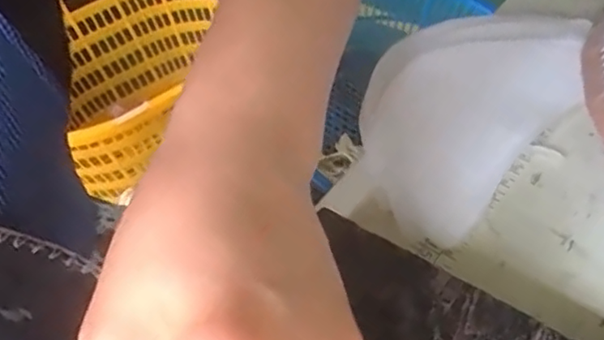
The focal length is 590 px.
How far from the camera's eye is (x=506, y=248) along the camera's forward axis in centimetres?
26.3

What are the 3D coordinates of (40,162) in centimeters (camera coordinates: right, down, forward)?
(-11.9, -0.1, 30.1)

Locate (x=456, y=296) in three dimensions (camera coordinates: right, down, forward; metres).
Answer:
(0.062, 0.051, 0.226)

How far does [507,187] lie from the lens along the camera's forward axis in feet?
0.94

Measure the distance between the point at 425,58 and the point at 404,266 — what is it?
0.13 metres

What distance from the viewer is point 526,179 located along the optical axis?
286 mm

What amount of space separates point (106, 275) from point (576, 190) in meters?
0.22

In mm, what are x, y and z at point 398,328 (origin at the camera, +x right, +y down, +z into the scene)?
(38, 62, 223)

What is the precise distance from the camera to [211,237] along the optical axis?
16.1 centimetres

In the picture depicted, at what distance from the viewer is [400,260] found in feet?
0.80

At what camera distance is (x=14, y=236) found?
9.22 inches

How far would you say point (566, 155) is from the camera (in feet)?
0.95

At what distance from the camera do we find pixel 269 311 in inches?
5.98

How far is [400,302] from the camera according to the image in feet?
0.76
